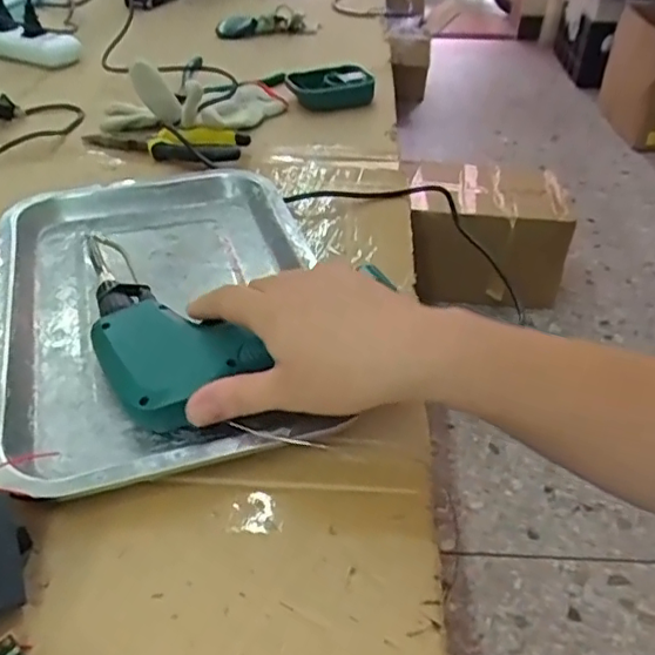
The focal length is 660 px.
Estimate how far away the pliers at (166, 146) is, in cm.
61.8
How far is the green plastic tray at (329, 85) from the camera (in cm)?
72.0
